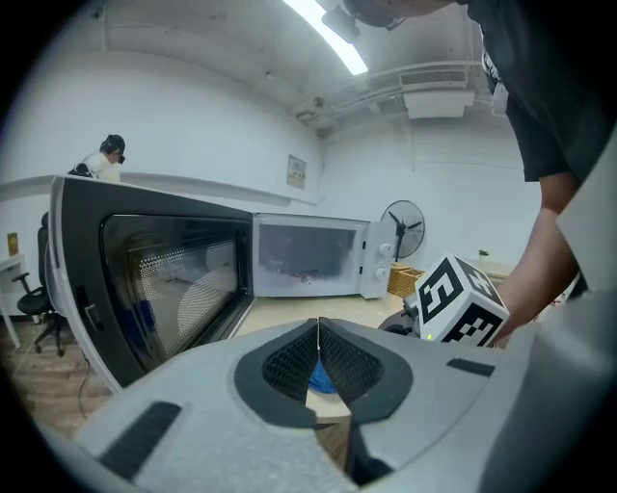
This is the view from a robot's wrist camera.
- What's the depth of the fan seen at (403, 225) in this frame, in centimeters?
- 175.9 centimeters
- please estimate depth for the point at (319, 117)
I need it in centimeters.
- 218.7 centimeters
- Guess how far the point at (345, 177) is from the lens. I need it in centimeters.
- 258.2 centimeters
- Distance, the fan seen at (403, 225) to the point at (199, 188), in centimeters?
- 261.5 centimeters
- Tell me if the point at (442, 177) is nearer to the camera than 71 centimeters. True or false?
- False
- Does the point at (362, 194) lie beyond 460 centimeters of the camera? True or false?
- False
